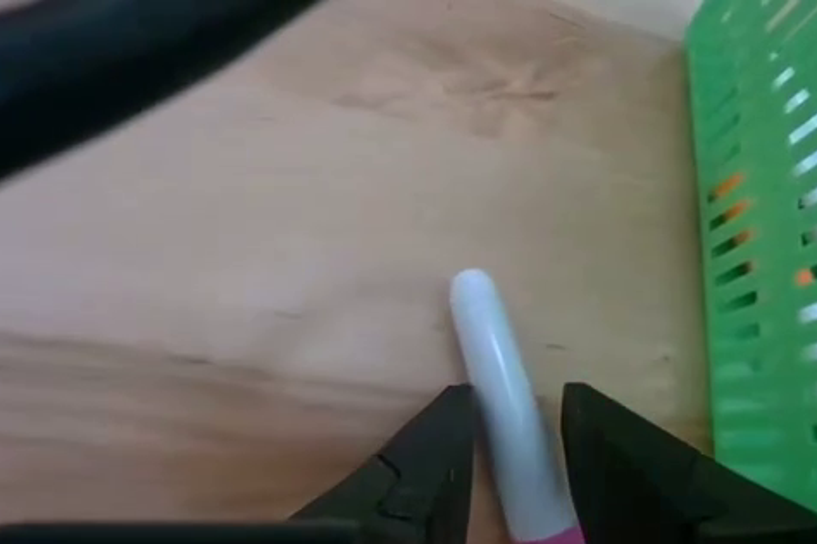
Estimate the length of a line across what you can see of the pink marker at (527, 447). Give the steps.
Real size ≈ 1.2 cm
Opposite edges: (491, 458), (551, 440)
Size in pixels = √((551 − 491)² + (458 − 440)²) = 63 px
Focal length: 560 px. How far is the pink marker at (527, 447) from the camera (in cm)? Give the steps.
Depth = focal length × real size ÷ size in pixels = 560 × 1.2 ÷ 63 = 10.7 cm
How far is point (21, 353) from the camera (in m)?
0.086
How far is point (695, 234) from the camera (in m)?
0.138
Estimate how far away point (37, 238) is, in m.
0.091
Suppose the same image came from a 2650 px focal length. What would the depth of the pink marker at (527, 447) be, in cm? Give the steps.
Depth = focal length × real size ÷ size in pixels = 2650 × 1.2 ÷ 63 = 50.5 cm
